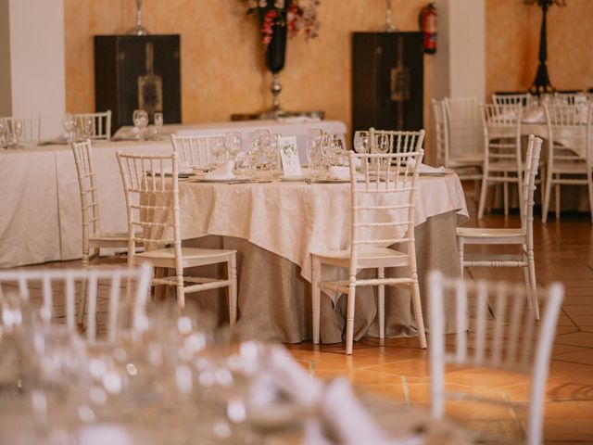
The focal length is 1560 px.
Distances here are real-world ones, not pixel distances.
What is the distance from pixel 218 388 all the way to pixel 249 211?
4.85 m

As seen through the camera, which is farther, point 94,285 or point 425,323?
point 425,323

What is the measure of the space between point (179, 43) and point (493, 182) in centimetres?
333

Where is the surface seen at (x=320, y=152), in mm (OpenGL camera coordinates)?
(120, 354, -7915)

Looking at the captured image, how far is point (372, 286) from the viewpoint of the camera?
7.69m

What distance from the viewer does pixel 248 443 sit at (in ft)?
7.95

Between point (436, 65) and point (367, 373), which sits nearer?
point (367, 373)

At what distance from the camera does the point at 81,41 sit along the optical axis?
1501 centimetres

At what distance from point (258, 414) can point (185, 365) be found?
0.24 m

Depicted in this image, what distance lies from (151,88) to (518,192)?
3616 millimetres

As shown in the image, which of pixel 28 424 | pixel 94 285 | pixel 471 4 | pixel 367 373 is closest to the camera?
pixel 28 424

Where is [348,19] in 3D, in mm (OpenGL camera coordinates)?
(589, 2287, -17566)

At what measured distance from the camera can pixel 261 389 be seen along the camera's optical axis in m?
2.65

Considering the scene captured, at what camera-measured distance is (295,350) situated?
7399 millimetres

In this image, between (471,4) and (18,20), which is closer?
(18,20)

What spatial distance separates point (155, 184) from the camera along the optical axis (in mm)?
7504

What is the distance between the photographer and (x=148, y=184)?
316 inches

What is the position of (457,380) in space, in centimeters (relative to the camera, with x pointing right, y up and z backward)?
(68, -67, -660)

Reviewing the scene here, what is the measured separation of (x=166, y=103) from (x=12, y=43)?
2.35m

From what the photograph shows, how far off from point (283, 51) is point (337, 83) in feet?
4.16

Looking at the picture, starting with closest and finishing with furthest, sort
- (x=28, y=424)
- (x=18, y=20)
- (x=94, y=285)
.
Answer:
(x=28, y=424), (x=94, y=285), (x=18, y=20)

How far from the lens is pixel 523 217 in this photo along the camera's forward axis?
873 centimetres

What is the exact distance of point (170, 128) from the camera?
13998 millimetres
